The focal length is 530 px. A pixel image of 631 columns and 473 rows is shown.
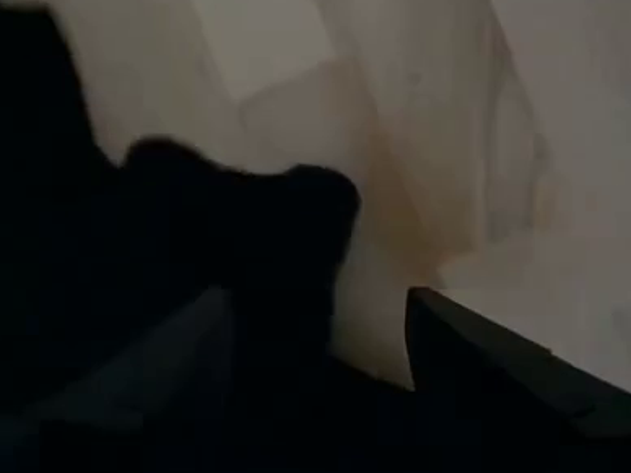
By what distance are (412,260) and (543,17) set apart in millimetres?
91

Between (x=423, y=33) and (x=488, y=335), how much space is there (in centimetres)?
12.7

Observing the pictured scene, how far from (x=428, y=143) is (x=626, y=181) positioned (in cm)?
6.5

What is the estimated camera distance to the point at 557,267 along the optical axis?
0.608 feet

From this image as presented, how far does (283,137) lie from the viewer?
19.0cm

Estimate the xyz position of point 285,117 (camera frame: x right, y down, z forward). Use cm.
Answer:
(-1.1, -4.3, 18.9)

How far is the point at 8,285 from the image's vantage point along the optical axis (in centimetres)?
20.2

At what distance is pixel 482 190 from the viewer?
18.5 cm

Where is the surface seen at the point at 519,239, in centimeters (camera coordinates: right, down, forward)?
(6.9, 0.1, 18.5)

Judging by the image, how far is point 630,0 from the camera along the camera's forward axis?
17.1 centimetres

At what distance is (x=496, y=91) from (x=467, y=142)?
1.9 centimetres

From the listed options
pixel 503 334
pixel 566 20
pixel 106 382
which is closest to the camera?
pixel 106 382

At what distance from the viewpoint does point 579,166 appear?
0.590ft

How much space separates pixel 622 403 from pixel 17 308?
8.19 inches

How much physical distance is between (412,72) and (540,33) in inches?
1.67

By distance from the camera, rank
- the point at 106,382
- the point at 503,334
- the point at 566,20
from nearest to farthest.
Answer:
1. the point at 106,382
2. the point at 503,334
3. the point at 566,20

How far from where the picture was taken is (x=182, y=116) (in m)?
0.194

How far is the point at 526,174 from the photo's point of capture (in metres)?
0.182

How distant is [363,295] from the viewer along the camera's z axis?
0.194 meters

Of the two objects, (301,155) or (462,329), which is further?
(301,155)

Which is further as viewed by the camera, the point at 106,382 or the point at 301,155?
the point at 301,155

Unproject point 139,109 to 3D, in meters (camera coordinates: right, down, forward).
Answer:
(-0.067, -0.048, 0.195)

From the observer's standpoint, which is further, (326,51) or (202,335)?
(326,51)
